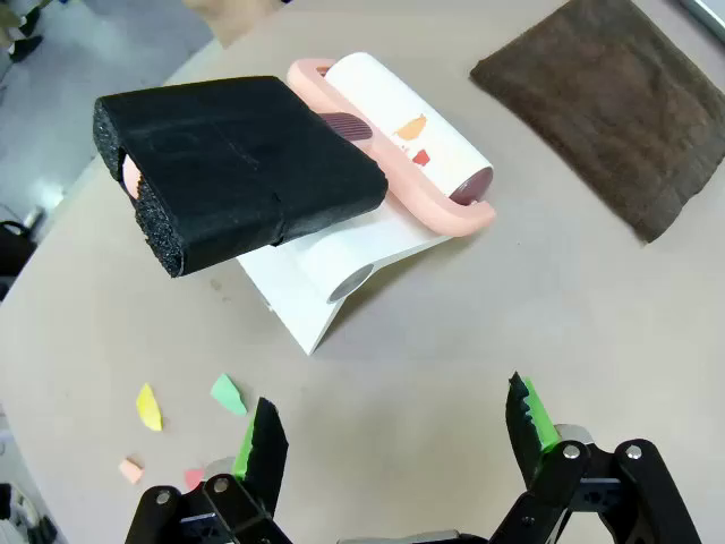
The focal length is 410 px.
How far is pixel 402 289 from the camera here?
242mm

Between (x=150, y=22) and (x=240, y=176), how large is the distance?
1.849 m

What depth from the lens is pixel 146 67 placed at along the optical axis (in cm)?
127.3

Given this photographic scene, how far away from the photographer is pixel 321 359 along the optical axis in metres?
0.244

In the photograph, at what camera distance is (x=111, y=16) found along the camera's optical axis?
1.324 meters

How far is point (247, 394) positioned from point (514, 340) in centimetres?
16.9

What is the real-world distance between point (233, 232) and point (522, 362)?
0.183 m

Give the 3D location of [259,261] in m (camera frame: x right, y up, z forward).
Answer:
(-0.065, 0.019, 0.232)

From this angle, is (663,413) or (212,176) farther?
(663,413)

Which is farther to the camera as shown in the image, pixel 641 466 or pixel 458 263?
pixel 458 263

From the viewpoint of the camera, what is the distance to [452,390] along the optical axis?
23.1 centimetres

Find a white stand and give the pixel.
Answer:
(317,278)

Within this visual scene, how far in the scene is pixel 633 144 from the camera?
21.9cm

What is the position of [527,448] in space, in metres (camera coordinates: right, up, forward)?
(0.044, -0.044, 0.105)

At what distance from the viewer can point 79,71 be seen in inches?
51.09

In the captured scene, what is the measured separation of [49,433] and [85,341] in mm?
106

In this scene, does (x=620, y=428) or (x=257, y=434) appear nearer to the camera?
(x=257, y=434)

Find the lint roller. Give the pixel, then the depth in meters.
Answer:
(398, 125), 0.184 meters

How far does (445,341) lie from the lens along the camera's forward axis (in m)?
0.235
